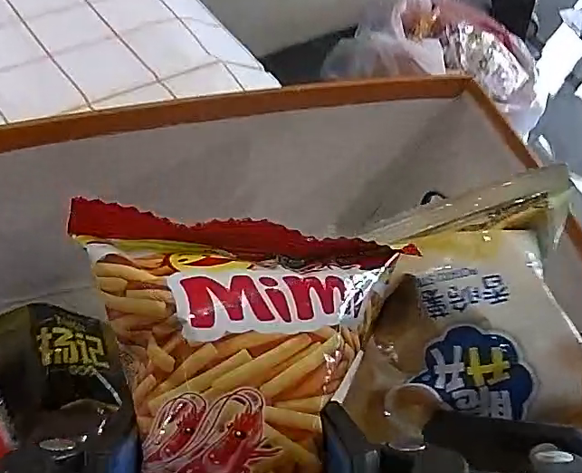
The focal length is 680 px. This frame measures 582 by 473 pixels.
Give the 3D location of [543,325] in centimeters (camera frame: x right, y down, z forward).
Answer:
(6.8, 2.3, 17.2)

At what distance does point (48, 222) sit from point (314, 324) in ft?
0.496

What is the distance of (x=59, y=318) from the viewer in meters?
0.254

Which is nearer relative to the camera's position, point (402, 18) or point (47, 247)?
point (47, 247)

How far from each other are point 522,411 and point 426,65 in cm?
69.4

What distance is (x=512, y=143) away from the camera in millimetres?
292

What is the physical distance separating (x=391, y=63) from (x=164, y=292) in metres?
0.721

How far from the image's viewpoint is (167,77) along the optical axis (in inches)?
15.77

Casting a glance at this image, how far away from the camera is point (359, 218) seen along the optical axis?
377 mm

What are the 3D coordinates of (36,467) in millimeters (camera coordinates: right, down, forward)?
(-37, 33, 89)

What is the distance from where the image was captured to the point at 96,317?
294 millimetres

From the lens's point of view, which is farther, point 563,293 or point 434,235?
point 563,293

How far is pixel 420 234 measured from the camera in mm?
195

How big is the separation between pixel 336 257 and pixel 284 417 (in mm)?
40

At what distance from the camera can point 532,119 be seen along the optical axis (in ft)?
2.810

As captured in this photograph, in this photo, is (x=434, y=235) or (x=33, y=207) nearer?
(x=434, y=235)

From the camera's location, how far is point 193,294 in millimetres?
132
